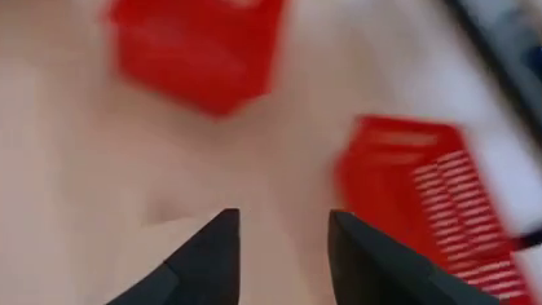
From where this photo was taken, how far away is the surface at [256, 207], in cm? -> around 30.0 cm
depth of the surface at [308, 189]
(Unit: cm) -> around 32.9 cm
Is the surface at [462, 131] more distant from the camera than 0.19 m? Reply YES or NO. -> YES
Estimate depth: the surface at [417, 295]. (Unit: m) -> around 0.067 m
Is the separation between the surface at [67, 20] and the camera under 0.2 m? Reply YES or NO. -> NO
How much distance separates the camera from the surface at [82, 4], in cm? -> around 31.4 cm
